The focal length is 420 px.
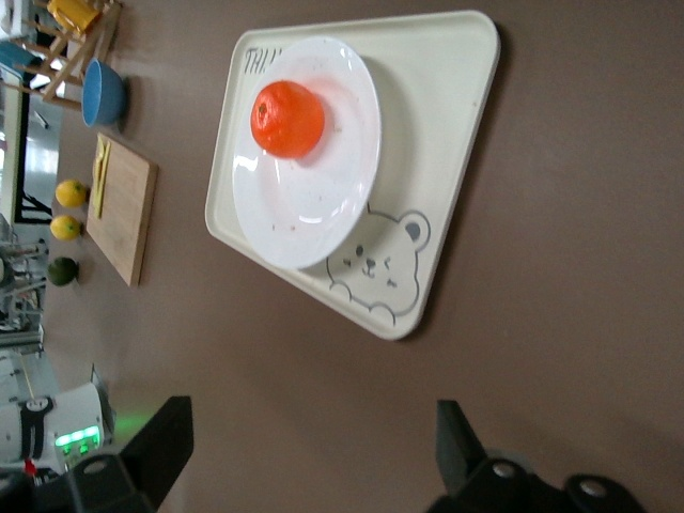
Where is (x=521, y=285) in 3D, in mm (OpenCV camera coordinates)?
(123, 19, 289)

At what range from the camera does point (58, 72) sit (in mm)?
984

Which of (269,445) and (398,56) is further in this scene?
(269,445)

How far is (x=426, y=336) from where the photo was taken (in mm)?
342

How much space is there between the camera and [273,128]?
1.283 feet

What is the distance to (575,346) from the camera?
0.866ft

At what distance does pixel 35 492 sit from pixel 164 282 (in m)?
0.647

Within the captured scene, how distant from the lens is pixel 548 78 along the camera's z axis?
0.278 metres

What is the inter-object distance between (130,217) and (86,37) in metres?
0.461

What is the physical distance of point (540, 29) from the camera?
0.283 metres

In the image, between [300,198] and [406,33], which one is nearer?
[406,33]

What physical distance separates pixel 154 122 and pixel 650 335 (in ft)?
2.587

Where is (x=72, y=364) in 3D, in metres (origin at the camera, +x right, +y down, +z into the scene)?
(-0.750, 0.294, 1.127)

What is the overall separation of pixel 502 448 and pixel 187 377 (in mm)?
500

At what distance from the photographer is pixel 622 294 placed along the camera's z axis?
0.810 feet

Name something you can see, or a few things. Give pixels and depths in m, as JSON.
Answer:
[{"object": "orange", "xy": [288, 118], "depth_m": 0.389}, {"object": "plate", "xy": [320, 202], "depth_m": 0.431}]

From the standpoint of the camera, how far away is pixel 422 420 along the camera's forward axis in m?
0.343

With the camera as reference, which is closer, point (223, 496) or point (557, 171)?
point (557, 171)
